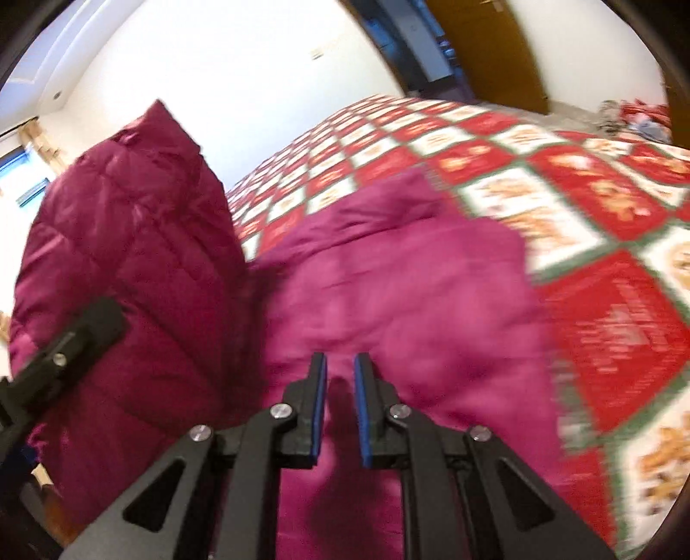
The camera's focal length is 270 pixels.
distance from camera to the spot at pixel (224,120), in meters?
Looks like 1.70m.

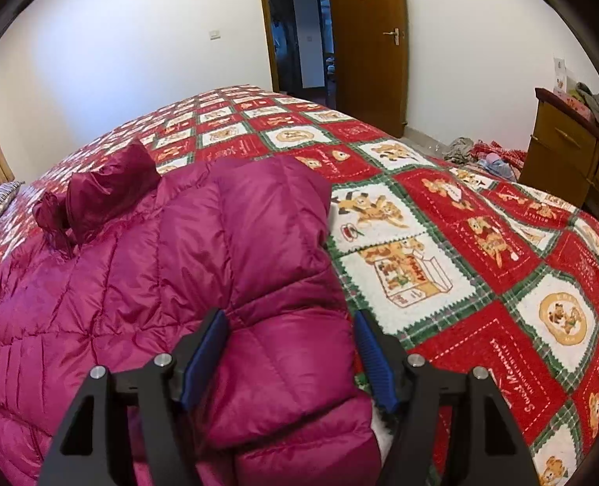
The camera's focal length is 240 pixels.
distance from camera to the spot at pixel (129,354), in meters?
Looks like 0.09m.

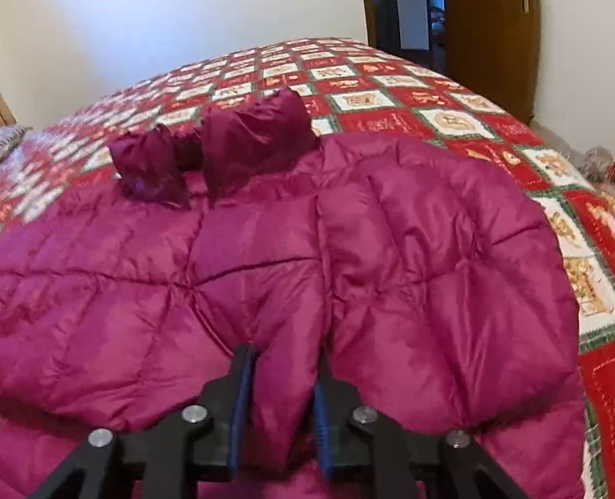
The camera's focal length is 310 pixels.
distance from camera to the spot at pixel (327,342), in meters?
Looks like 0.12m.

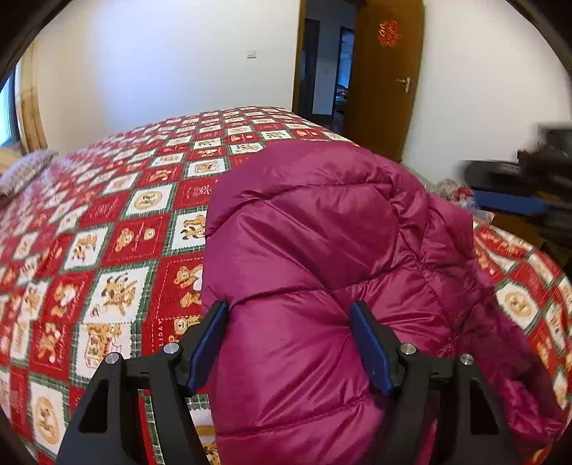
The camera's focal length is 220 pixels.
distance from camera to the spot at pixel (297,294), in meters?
Looks like 0.11m.

